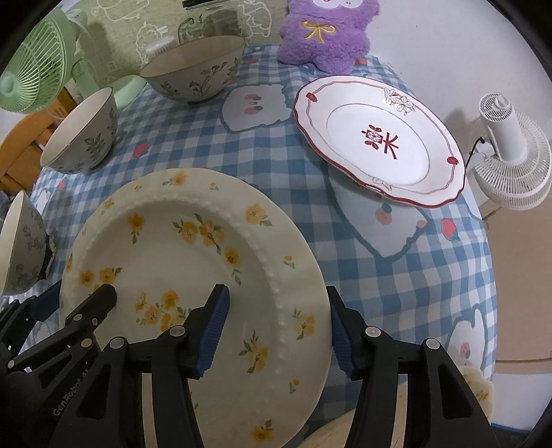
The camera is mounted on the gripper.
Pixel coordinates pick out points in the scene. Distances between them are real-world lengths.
the spot at column 126, row 83 to the spot at column 188, row 308 straight line ... 405 mm.
the spot at column 188, row 308 camera distance ... 122 mm.
shallower of the spot at column 285, row 334 and the spot at column 336, row 363 ... The spot at column 285, row 334.
the spot at column 241, row 194 distance to camera ... 121 mm.
